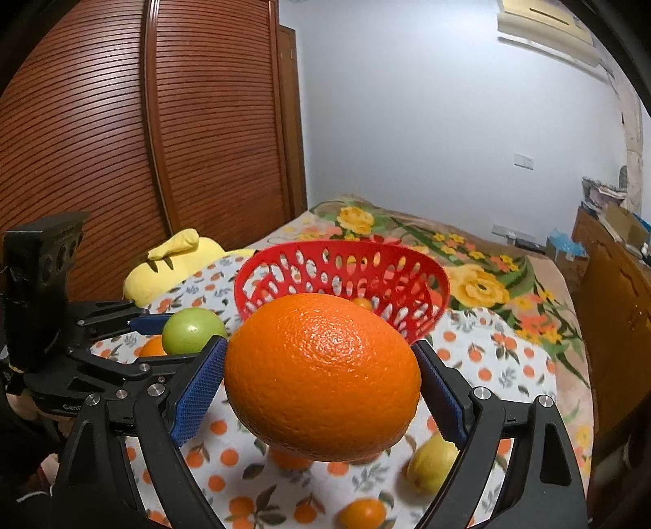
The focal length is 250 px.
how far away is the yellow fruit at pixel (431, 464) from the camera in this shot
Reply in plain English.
Estimated at 13.8cm.
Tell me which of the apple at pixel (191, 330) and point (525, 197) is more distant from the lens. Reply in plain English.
point (525, 197)
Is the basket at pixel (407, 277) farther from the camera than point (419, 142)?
no
